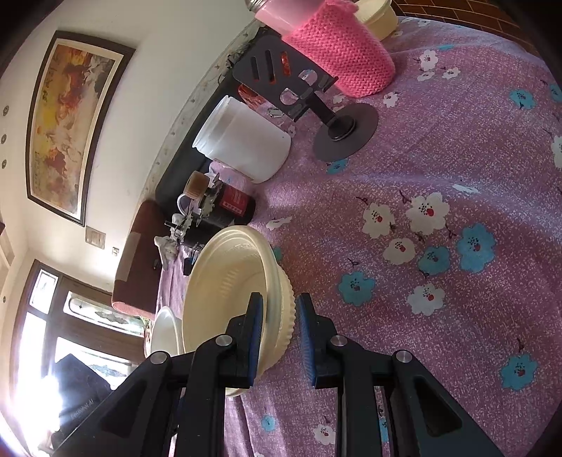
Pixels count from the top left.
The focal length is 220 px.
As for the black phone stand seen at column 334, row 123 and the pink knitted bottle sleeve seen at column 344, row 67, the farther away is the black phone stand.
Looking through the camera, the white plastic jar seen at column 242, row 144 is about 23 centimeters away.
The ribbed cream plastic bowl seen at column 228, row 292 lies at roughly 23 centimeters from the camera.
Depth comparison of pixel column 237, row 310 and pixel column 376, row 291: the farther is pixel column 237, row 310.
Of pixel column 132, row 323 and pixel column 390, row 133, the one sitting further away is pixel column 132, row 323.
Of pixel column 150, row 202 and pixel column 323, row 299, the one with the larger depth is pixel column 150, row 202.
